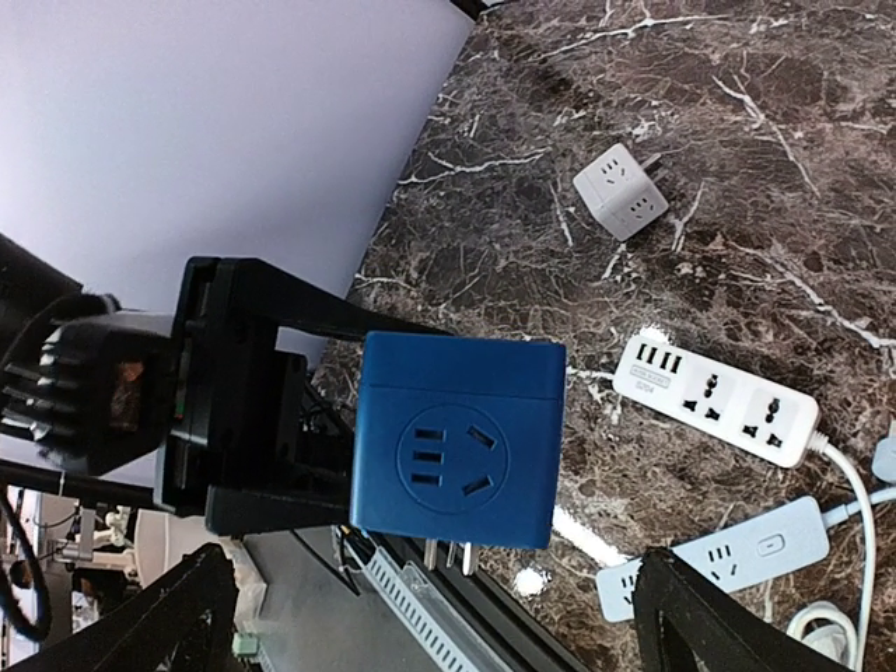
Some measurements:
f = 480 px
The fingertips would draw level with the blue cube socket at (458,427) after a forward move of 4.6 centimeters.
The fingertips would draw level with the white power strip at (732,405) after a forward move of 17.1 centimeters.
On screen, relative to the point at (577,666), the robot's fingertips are higher.
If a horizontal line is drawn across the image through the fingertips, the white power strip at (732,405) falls above it.
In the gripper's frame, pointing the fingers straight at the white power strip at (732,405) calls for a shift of 20.0 centimeters right and 7.5 centimeters down.
